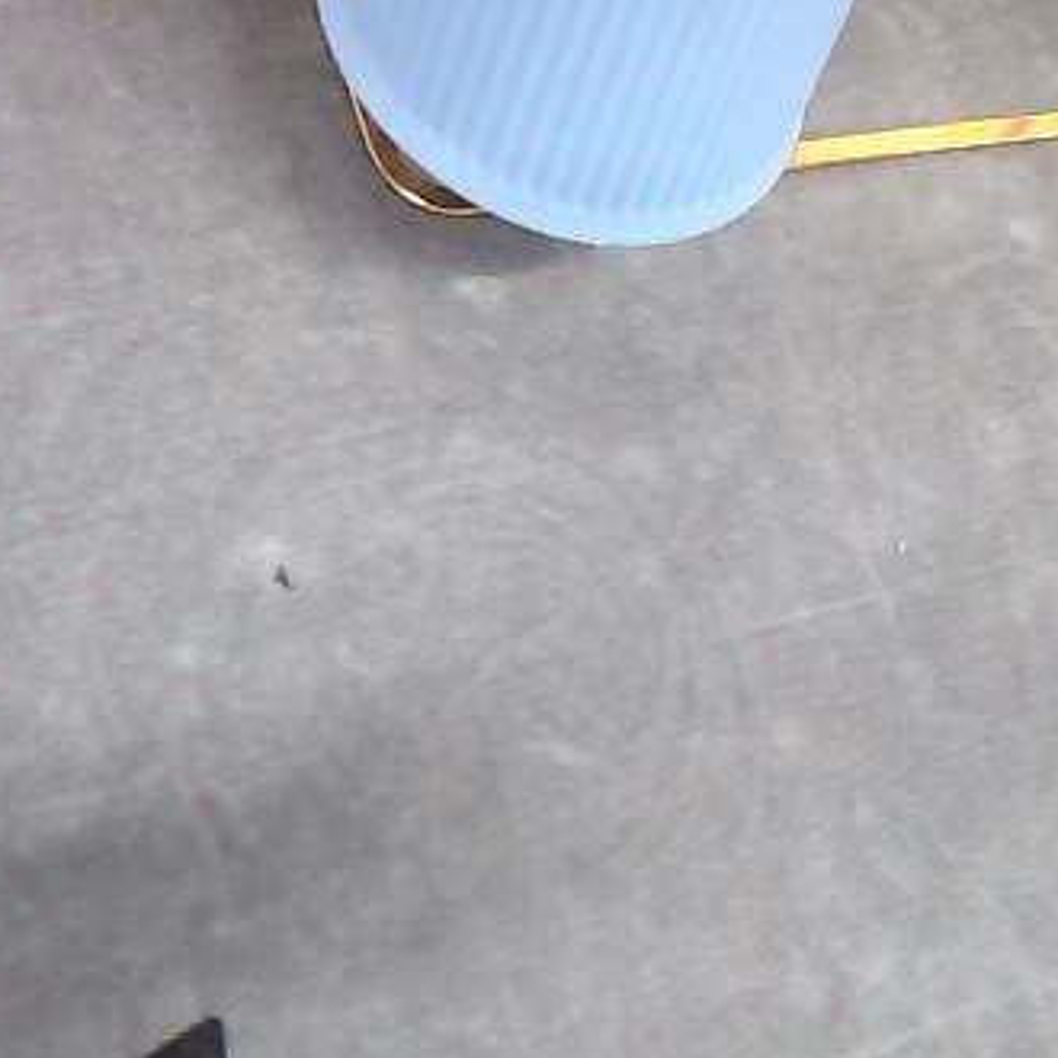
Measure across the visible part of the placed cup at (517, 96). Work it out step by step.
Real size: about 7.3 cm
Opposite edges: (351, 96), (812, 96)
Size in pixels = 812 - 351 = 461 px
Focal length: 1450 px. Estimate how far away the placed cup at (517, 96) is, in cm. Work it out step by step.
Depth = focal length * real size / size in pixels = 1450 * 7.3 / 461 = 23.0 cm
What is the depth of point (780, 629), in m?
0.281
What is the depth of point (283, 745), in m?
0.243
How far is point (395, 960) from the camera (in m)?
0.240
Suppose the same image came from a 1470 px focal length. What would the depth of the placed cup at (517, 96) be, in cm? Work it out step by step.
Depth = focal length * real size / size in pixels = 1470 * 7.3 / 461 = 23.3 cm
